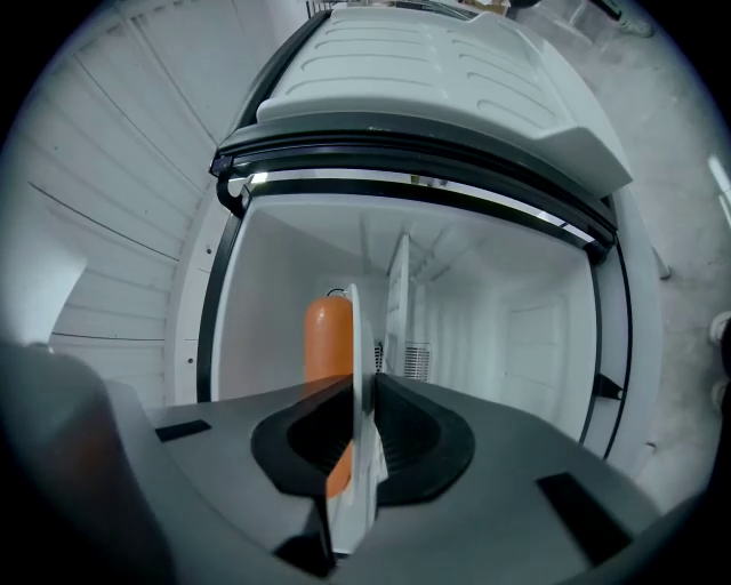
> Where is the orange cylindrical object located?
The orange cylindrical object is inside the open white-lined compartment.
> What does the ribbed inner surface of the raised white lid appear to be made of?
Moulded plastic
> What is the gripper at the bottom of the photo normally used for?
It is normally used for grasping and holding objects.
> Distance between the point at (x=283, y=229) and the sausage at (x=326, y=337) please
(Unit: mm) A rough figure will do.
127
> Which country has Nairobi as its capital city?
Kenya
